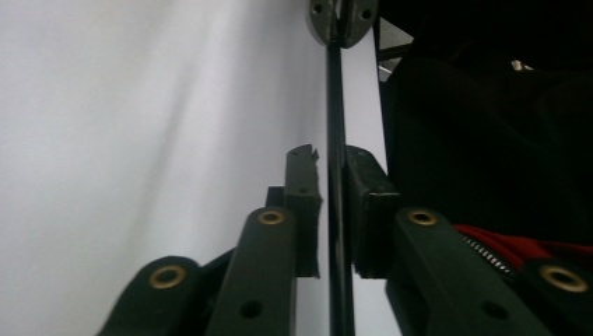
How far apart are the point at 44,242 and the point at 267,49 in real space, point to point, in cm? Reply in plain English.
In the real scene, the point at 44,242 and the point at 267,49 are separated by 17.2 centimeters, point to point.
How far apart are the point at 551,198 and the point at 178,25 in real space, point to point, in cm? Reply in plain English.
In the real scene, the point at 551,198 and the point at 178,25 are separated by 25.9 centimeters, point to point.
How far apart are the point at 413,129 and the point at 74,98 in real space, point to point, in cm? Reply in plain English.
In the real scene, the point at 413,129 and the point at 74,98 are separated by 23.0 centimeters, point to point.
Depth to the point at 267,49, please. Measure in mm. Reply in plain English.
The estimated depth of the point at 267,49 from the camera is 219 millimeters.
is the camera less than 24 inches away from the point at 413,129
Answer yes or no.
yes
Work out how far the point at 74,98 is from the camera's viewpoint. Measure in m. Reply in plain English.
Relative to the camera, the point at 74,98 sits at a depth of 0.148 meters.
